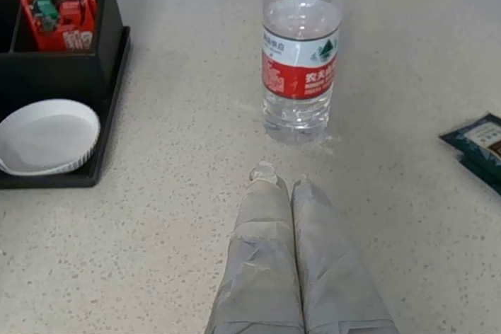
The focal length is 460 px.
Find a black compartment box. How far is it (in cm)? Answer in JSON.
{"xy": [7, 79], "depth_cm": 45.1}
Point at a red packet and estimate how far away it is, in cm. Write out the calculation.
Position in the image: (60, 8)
Edge pixels: (28, 22), (96, 18)
Size in pixels = √((96 − 28)² + (22 − 18)²) = 68 px
Actual size ≈ 6.9 cm
Distance = focal length × actual size ÷ size in pixels = 460 × 6.9 ÷ 68 = 46.7 cm
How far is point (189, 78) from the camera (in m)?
0.502
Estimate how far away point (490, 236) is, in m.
0.376
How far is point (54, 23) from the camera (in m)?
0.472
